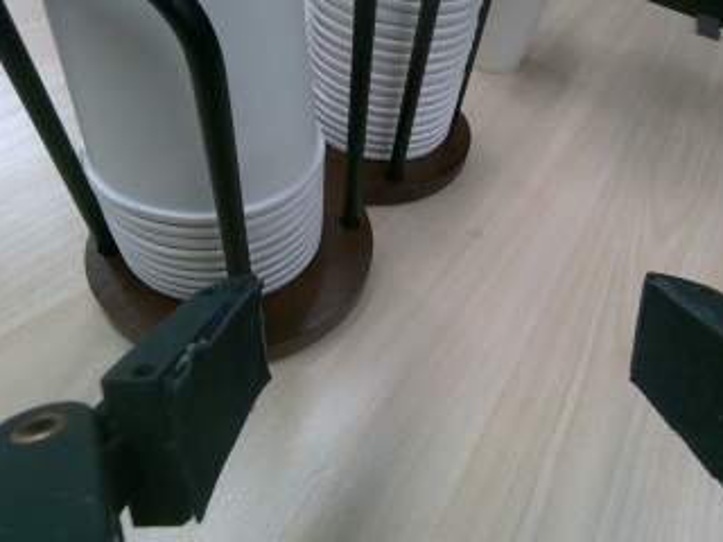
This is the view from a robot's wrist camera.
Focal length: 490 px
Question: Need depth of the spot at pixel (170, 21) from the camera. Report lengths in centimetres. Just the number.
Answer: 8.6

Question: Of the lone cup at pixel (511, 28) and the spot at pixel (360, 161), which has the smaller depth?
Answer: spot at pixel (360, 161)

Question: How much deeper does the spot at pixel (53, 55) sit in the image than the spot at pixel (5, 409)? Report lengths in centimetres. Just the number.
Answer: 12.3

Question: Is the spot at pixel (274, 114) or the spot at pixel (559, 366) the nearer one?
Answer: spot at pixel (274, 114)

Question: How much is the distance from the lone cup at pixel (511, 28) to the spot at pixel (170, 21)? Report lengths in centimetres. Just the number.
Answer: 27.3

